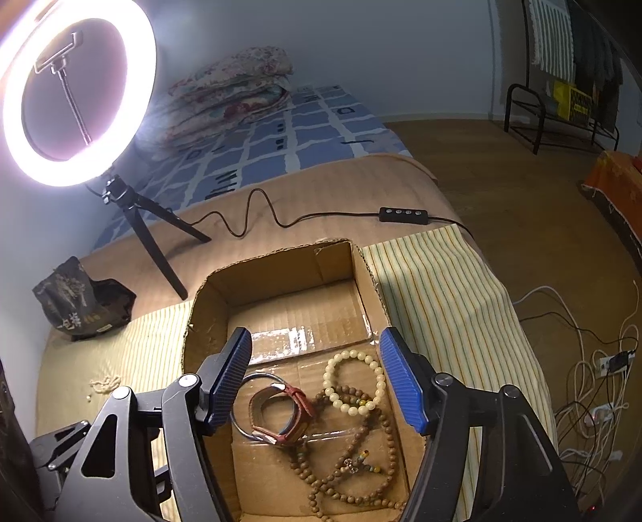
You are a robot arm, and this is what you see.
Q1. Does the gap between the lens and the point at x=185, y=338 exceed 0.4 m? True or false?
A1. False

Q2. Who's farther from the camera here, the point at x=443, y=246 or the point at x=410, y=70? Tell me briefly.
A2. The point at x=410, y=70, I'd say.

Q3. How much further from the lens than the point at x=415, y=287 is the point at x=185, y=256? Round it. Tell me briefly.
A3. The point at x=185, y=256 is farther by 0.14 m.

Q4. Estimate how far from the lens the point at x=416, y=366 is. Round it. Tell me briefly.
A4. The depth is 0.08 m.

Q5. what depth is the point at x=275, y=282 at
Round it. Tell me briefly.
A5. It's 0.27 m away.

Q6. Using depth, how far is the point at x=416, y=366 from the point at x=410, y=70? Round it. Tell me briefly.
A6. 1.69 m or so.

